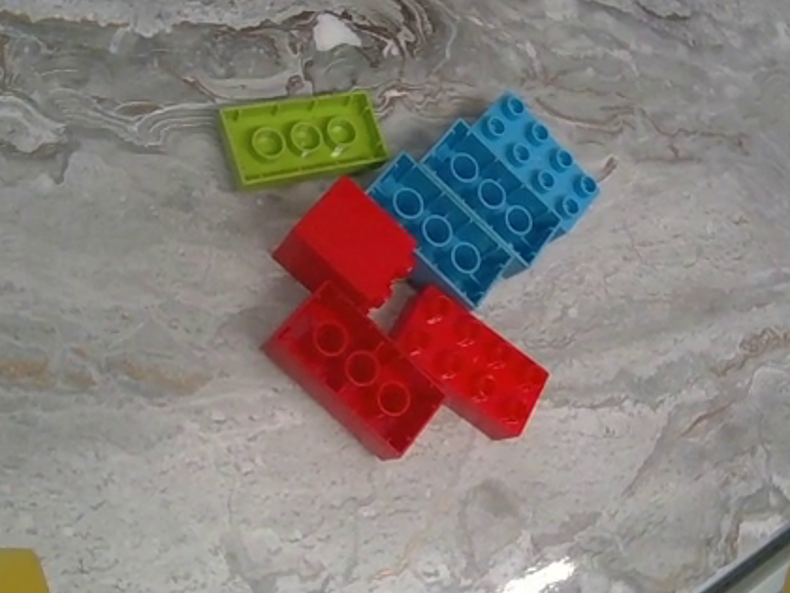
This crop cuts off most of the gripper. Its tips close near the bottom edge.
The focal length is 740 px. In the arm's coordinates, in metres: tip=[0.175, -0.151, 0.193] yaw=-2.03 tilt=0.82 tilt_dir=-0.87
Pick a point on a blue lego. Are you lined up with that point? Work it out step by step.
Blue lego: at (461, 256)
Spot straight below the gripper: (206, 556)
Gap right in the image ≈ 0.093 m
Gap up in the image ≈ 0.117 m
Image right, in the arm's axes = (cos(yaw), sin(yaw)) = (cos(-2.03), sin(-2.03)) = (-0.443, -0.896)
Image up, in the arm's axes = (-sin(yaw), cos(yaw)) = (0.896, -0.443)
Move = gap right × image right + gap up × image up = 0.093 × (-0.443, -0.896) + 0.117 × (0.896, -0.443) = (0.064, -0.135) m
Target = tip + move = (0.175, -0.151) + (0.064, -0.135) = (0.239, -0.286) m
Distance to move = √(0.064² + (-0.135)²) = 0.149 m
Lined up (within 0.02 m)? 0.149 ≥ 0.02, so no
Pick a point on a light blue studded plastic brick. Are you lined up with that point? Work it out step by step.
Light blue studded plastic brick: at (508, 128)
Spot straight below the gripper: (206, 556)
Gap right in the image ≈ 0.115 m
Gap up in the image ≈ 0.180 m
Image right, in the arm's axes = (cos(yaw), sin(yaw)) = (cos(-2.03), sin(-2.03)) = (-0.443, -0.896)
Image up, in the arm's axes = (-sin(yaw), cos(yaw)) = (0.896, -0.443)
Move = gap right × image right + gap up × image up = 0.115 × (-0.443, -0.896) + 0.180 × (0.896, -0.443) = (0.110, -0.183) m
Target = tip + move = (0.175, -0.151) + (0.110, -0.183) = (0.285, -0.334) m
Distance to move = √(0.110² + (-0.183)²) = 0.214 m
Lined up (within 0.02 m)? 0.214 ≥ 0.02, so no
